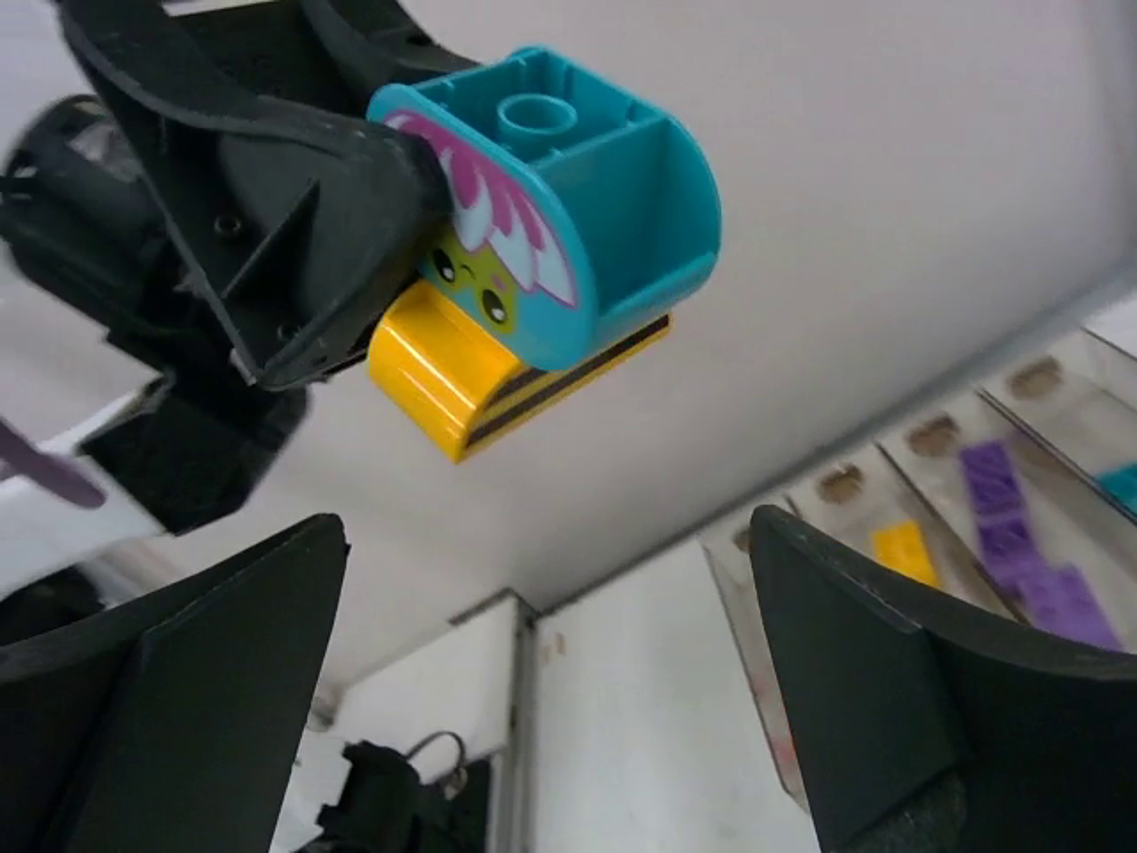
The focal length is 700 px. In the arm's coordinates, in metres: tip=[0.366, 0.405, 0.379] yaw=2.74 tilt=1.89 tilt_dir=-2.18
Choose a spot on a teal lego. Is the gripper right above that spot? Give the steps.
Teal lego: at (571, 283)
Where the gripper would land: (547, 522)
Offset right in the picture ≈ 0.035 m
Offset up in the picture ≈ -0.014 m (measured parallel to the ground, though from here the point appears above the landing spot)
Picture right, in the arm's axes = (cos(yaw), sin(yaw)) = (cos(2.74), sin(2.74)) = (-0.920, 0.391)
Picture up, in the arm's axes = (-sin(yaw), cos(yaw)) = (-0.391, -0.920)
Move = offset right × picture right + offset up × picture up = 0.035 × (-0.920, 0.391) + (-0.014) × (-0.391, -0.920) = (-0.027, 0.027) m
Target = tip + move = (0.366, 0.405) + (-0.027, 0.027) = (0.339, 0.432) m
Distance to move = √((-0.027)² + 0.027²) = 0.038 m
Lined up (within 0.02 m)? 0.038 ≥ 0.02, so no
